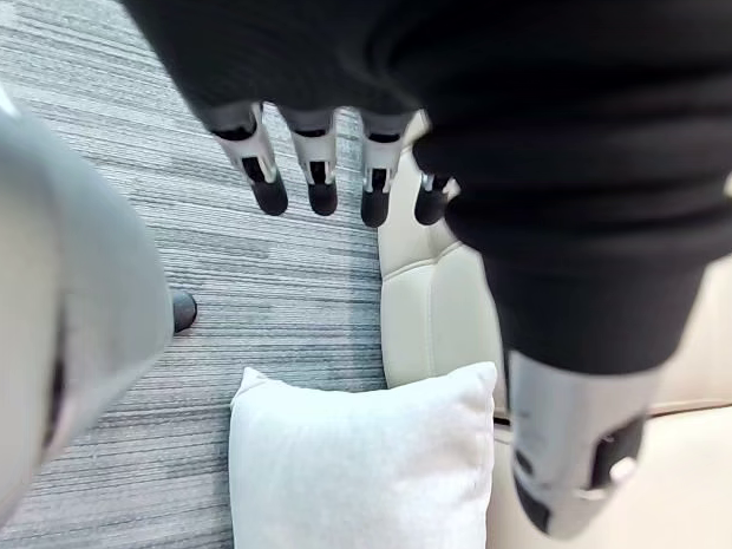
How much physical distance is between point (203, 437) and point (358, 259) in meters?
0.39

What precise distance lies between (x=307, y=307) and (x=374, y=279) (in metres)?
0.15

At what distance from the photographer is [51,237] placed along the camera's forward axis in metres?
0.15

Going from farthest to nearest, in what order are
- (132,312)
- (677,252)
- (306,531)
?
1. (306,531)
2. (132,312)
3. (677,252)

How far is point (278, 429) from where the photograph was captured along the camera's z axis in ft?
1.36

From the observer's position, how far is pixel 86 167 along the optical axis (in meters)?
0.19

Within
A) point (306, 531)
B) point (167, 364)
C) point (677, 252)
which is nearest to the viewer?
point (677, 252)

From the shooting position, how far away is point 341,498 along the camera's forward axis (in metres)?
0.32

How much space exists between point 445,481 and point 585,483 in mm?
255

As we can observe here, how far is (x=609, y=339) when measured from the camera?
1.98 inches

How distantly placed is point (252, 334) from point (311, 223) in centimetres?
22.7

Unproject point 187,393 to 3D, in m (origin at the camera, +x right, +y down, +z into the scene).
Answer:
(-0.261, 0.174, 0.519)

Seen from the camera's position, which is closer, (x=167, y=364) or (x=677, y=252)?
(x=677, y=252)

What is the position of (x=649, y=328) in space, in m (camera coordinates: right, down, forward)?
(0.040, 0.008, 0.049)

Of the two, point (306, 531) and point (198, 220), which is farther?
point (198, 220)

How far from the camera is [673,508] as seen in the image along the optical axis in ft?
1.04

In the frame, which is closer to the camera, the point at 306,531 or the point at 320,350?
the point at 306,531

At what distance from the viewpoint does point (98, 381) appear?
0.18 m

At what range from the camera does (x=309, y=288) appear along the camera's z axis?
63.5cm

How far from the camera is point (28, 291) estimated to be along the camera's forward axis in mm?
143

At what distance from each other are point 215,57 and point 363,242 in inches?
24.91

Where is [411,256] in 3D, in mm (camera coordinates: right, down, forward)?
(70, -27, 547)

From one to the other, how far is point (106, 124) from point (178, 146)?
0.10 meters
